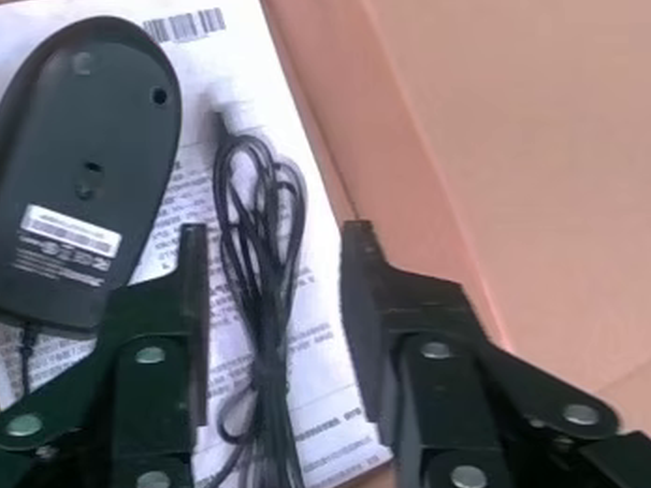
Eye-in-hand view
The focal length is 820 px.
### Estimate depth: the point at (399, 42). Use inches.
roughly 11.4 inches

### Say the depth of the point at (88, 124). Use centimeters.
roughly 24.2 centimeters

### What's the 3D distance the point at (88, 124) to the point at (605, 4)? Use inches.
roughly 8.2 inches

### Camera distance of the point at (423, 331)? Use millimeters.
roughly 116 millimeters

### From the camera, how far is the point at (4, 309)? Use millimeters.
roughly 248 millimeters

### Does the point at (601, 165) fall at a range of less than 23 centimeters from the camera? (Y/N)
N

